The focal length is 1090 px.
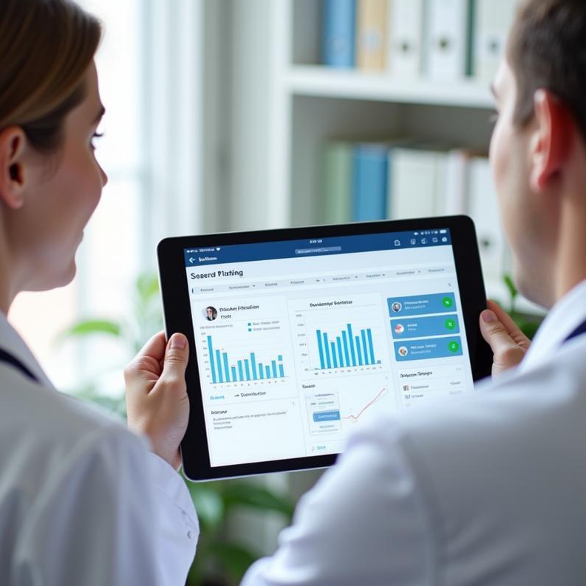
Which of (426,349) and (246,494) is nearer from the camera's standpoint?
(426,349)

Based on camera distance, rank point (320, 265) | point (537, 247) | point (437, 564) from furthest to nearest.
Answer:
point (320, 265) > point (537, 247) > point (437, 564)

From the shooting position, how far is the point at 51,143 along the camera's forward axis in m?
1.04

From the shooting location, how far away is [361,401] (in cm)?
136

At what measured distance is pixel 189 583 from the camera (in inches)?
110

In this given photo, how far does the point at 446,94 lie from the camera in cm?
230

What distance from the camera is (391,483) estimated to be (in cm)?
82

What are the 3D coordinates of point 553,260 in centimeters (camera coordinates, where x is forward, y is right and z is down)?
(100, 24, -3)

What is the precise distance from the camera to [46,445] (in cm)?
86

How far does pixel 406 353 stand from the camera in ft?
4.48

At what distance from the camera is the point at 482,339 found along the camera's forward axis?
4.55 feet

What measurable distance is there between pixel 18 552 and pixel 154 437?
1.45ft

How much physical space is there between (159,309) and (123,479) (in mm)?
1788

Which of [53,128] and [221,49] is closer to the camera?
[53,128]

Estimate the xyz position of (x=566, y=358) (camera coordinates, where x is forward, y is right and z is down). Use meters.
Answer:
(0.87, 0.22, 0.05)

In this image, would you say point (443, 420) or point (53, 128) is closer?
point (443, 420)

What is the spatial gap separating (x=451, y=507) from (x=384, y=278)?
593 millimetres

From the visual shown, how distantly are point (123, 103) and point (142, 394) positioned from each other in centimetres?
169

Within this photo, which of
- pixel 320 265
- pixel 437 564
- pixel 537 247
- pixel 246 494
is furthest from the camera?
pixel 246 494

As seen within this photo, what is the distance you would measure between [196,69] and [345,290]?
1.58 meters

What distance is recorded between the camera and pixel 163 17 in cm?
281

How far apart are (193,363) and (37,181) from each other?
36 centimetres

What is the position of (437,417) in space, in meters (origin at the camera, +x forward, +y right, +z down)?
(0.85, 0.11, 0.10)
